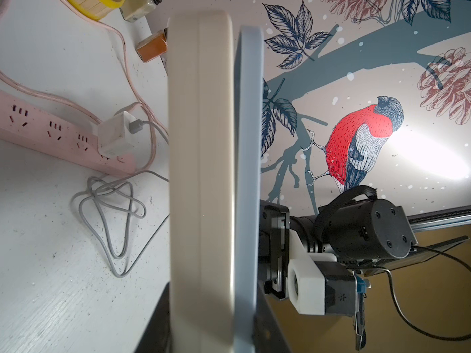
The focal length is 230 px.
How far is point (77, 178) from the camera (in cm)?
34.7
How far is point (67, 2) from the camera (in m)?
0.42
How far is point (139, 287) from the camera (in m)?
0.40
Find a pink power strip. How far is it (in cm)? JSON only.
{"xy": [9, 119], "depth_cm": 25.4}
